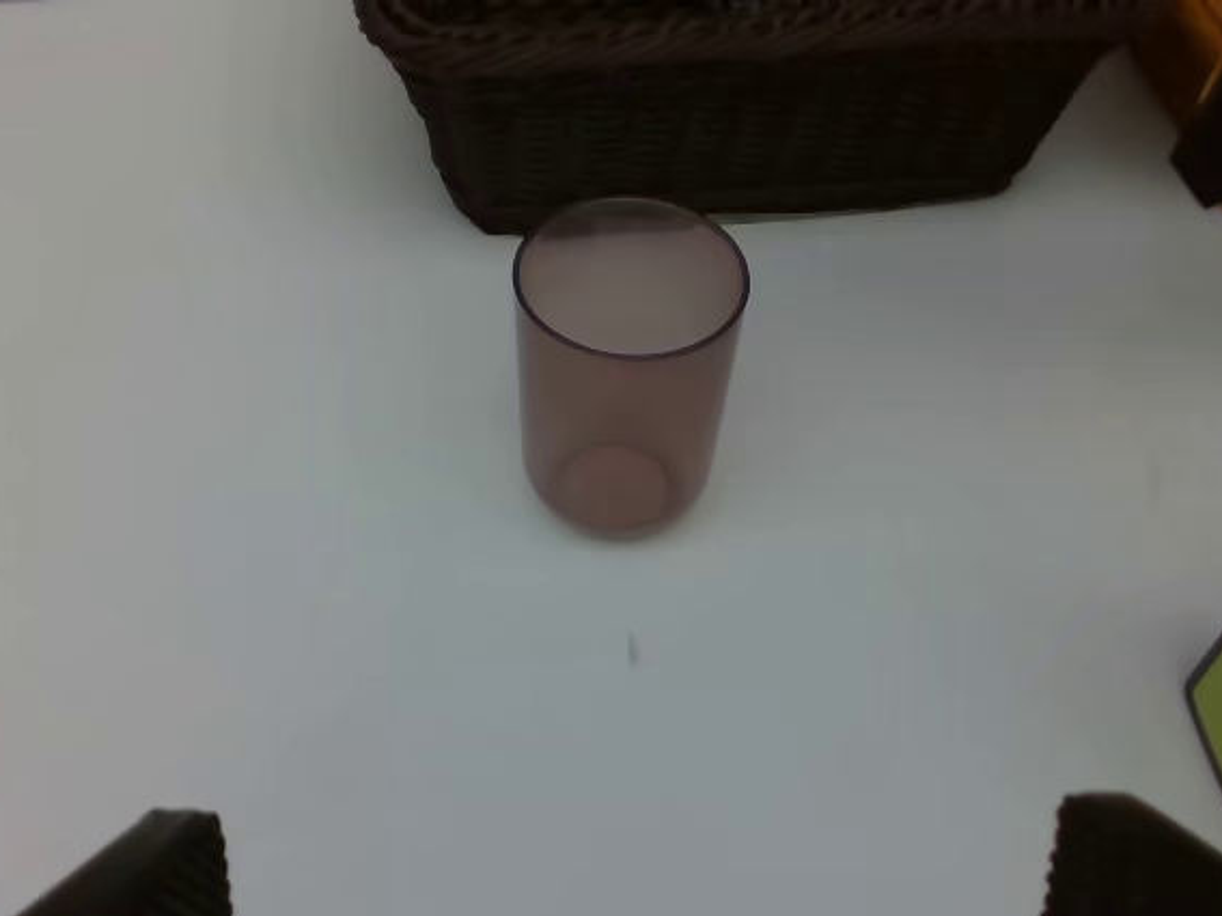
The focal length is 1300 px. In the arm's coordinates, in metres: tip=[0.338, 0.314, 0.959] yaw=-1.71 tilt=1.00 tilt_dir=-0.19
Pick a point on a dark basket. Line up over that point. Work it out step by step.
Dark basket: pixel (707, 106)
Going straight down, the gripper lands: below the picture
Gap right in the picture ≈ 0.052 m
Gap up in the picture ≈ 0.348 m
Picture right, in the arm's axes = (cos(yaw), sin(yaw)) = (cos(-1.71), sin(-1.71)) = (-0.139, -0.990)
Picture up, in the arm's axes = (-sin(yaw), cos(yaw)) = (0.990, -0.139)
Move = gap right × picture right + gap up × picture up = 0.052 × (-0.139, -0.990) + 0.348 × (0.990, -0.139) = (0.337, -0.100) m
Target = tip + move = (0.338, 0.314) + (0.337, -0.100) = (0.675, 0.214) m
Distance to move = √(0.337² + (-0.100)²) = 0.352 m
Lined up to begin with (within 0.02 m)? 0.352 ≥ 0.02, so no
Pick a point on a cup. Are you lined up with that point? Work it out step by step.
Cup: pixel (630, 285)
Going straight down, the gripper lands: below the picture
Gap right in the picture ≈ 0.020 m
Gap up in the picture ≈ 0.241 m
Picture right, in the arm's axes = (cos(yaw), sin(yaw)) = (cos(-1.71), sin(-1.71)) = (-0.139, -0.990)
Picture up, in the arm's axes = (-sin(yaw), cos(yaw)) = (0.990, -0.139)
Move = gap right × picture right + gap up × picture up = 0.020 × (-0.139, -0.990) + 0.241 × (0.990, -0.139) = (0.236, -0.053) m
Target = tip + move = (0.338, 0.314) + (0.236, -0.053) = (0.574, 0.261) m
Distance to move = √(0.236² + (-0.053)²) = 0.242 m
Lined up (within 0.02 m)? 0.242 ≥ 0.02, so no
